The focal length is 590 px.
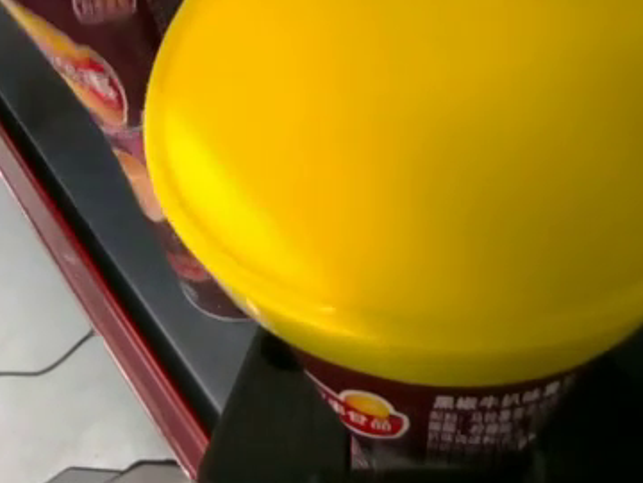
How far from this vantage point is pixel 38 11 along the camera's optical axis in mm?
126

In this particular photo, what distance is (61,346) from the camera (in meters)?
1.314

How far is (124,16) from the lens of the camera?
0.418 ft

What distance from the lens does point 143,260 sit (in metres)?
0.292

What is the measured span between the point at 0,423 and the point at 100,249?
1183 mm

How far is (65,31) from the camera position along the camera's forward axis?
0.130m

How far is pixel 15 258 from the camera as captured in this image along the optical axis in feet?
4.674

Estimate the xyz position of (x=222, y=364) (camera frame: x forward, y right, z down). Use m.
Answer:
(0.255, -0.042, 0.052)

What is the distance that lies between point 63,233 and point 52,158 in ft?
0.177

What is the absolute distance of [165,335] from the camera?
0.270m

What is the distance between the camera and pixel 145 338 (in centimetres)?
27.3

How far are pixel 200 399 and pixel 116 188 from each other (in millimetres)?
129

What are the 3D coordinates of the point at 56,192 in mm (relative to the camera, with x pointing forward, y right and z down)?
(332, -146, -28)

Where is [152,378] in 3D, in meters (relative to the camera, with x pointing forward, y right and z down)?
(0.266, -0.074, 0.060)

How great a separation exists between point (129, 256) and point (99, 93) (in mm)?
157

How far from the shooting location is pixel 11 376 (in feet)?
4.316

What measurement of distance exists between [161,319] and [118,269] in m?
0.040

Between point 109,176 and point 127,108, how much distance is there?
183mm
